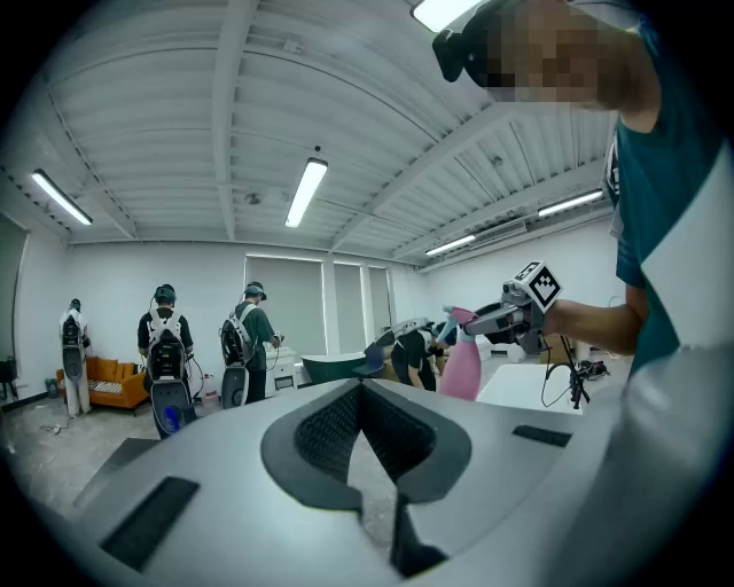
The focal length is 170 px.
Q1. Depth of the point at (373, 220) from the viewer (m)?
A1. About 3.06 meters from the camera.

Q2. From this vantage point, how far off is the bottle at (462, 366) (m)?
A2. Somewhere near 0.28 meters.

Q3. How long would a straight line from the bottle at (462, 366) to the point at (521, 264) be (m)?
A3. 4.89 meters or so.

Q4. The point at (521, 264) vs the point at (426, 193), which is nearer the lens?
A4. The point at (426, 193) is the nearer one.

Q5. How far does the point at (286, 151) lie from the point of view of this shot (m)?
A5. 1.40 meters, roughly.

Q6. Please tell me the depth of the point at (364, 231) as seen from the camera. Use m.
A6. Approximately 3.41 meters.

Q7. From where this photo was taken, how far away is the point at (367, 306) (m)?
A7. It's 4.33 meters away.

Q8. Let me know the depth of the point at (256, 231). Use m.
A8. It's roughly 2.83 meters from the lens.

